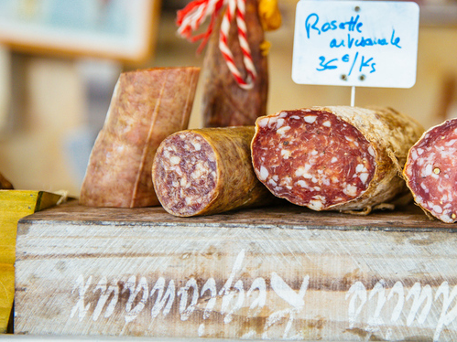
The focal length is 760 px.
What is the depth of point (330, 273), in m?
0.48
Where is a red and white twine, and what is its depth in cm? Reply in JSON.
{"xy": [233, 8], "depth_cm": 57.7}
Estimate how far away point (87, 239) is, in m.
0.49
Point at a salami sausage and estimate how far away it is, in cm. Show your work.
Position in the image: (333, 155)
Opposite edges: (253, 155), (407, 154)
Apparent size = sqrt((407 - 253)**2 + (155 - 154)**2) = 154 px
Physical size ~ 10.3 cm
Distance = focal length * physical size / apparent size = 760 * 10.3 / 154 = 50.8 cm
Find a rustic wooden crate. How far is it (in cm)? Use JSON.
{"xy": [312, 273], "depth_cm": 48.2}
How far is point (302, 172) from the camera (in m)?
0.51
